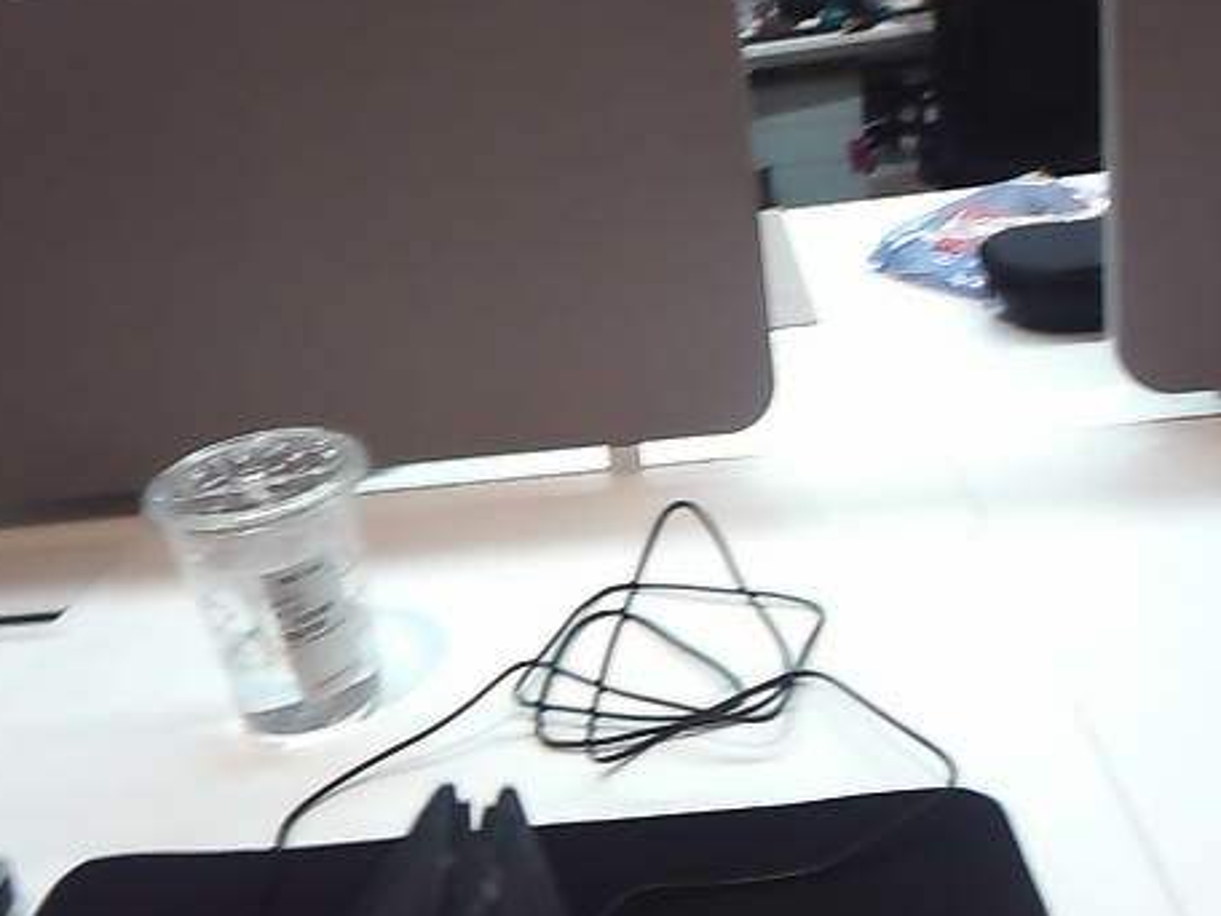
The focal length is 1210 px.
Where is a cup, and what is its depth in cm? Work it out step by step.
Location: (255, 510)
Endpoints: (233, 440), (364, 710)
Apparent span = √((364 − 233)² + (710 − 440)²) = 300 px
True span ≈ 13.7 cm
Depth = focal length × true span / apparent span = 1210 × 13.7 / 300 = 55.3 cm
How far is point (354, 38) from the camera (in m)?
0.690
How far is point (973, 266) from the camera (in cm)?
106.8
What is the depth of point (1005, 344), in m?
0.914
